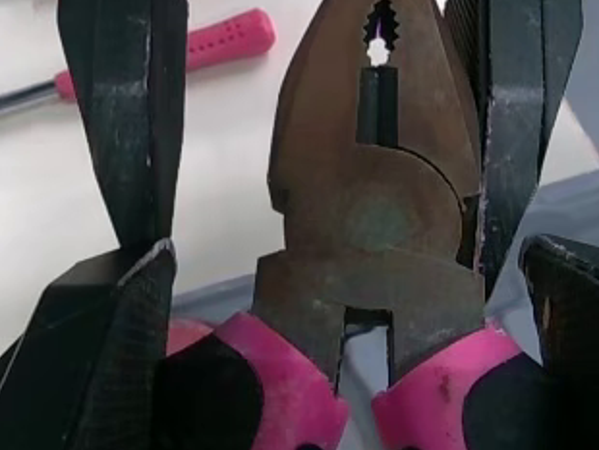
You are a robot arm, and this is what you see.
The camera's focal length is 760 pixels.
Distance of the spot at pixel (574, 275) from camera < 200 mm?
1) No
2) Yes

2

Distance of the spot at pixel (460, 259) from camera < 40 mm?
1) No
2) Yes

1

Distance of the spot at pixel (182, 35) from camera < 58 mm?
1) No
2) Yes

1

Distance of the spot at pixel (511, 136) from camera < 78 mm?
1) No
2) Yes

1

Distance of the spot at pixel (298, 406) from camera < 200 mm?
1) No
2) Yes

2

